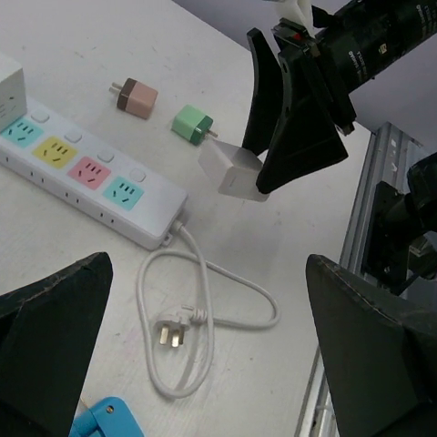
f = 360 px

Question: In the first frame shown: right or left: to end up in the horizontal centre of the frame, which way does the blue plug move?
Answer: right

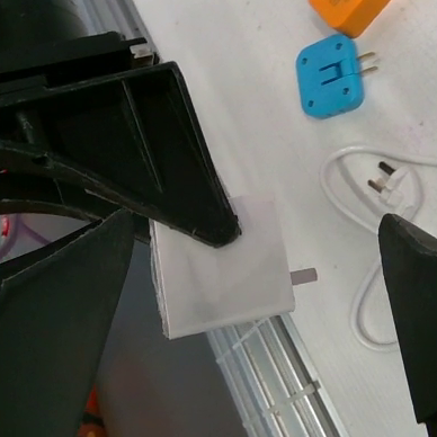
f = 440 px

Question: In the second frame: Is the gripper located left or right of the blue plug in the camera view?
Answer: left

